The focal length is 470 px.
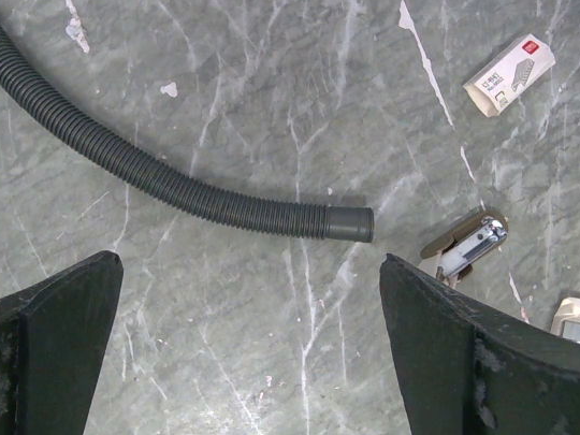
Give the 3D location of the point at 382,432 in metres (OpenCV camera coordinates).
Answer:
(0.068, 0.158, 0.348)

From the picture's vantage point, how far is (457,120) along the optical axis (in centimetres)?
34.2

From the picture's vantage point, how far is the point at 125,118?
0.328m

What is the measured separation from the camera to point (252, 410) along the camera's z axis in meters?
0.342

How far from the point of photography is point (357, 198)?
0.340 m

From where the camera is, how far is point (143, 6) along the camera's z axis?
0.325 m

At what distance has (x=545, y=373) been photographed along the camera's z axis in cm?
6.3

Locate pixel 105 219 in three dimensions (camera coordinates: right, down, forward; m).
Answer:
(-0.134, 0.002, 0.330)

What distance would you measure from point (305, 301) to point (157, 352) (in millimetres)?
115

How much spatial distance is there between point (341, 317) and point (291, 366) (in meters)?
0.051

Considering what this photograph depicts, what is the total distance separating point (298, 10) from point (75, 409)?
0.986ft

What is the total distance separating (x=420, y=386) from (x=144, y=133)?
0.901ft

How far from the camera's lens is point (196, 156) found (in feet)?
1.089

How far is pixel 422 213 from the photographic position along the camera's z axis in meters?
0.343

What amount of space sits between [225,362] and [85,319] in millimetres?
234

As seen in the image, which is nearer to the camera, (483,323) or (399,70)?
(483,323)

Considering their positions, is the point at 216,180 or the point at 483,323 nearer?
the point at 483,323

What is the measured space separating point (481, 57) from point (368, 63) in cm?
8.3

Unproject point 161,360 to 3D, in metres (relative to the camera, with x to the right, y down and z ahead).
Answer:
(-0.094, 0.104, 0.336)

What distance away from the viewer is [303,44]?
13.12 inches
